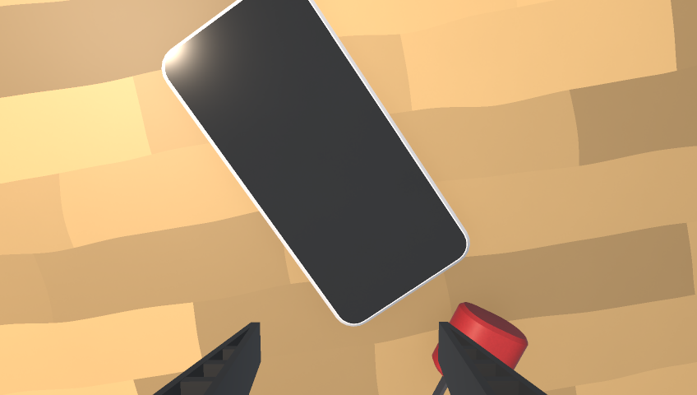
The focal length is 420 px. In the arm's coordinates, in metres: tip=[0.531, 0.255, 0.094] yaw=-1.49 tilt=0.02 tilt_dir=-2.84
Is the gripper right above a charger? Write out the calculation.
Charger: pixel (486, 336)
Where the gripper would land: (348, 300)
Offset right in the image ≈ 0.056 m
Offset up in the image ≈ -0.009 m
Image right, in the arm's axes = (cos(yaw), sin(yaw)) = (cos(-1.49), sin(-1.49)) = (0.081, -0.997)
Image up, in the arm's axes = (-sin(yaw), cos(yaw)) = (0.997, 0.081)
Move = offset right × image right + offset up × image up = 0.056 × (0.081, -0.997) + (-0.009) × (0.997, 0.081) = (-0.004, -0.057) m
Target = tip + move = (0.531, 0.255) + (-0.004, -0.057) = (0.527, 0.198) m
Distance to move = √((-0.004)² + (-0.057)²) = 0.057 m
Lined up (within 0.02 m)? 0.057 ≥ 0.02, so no
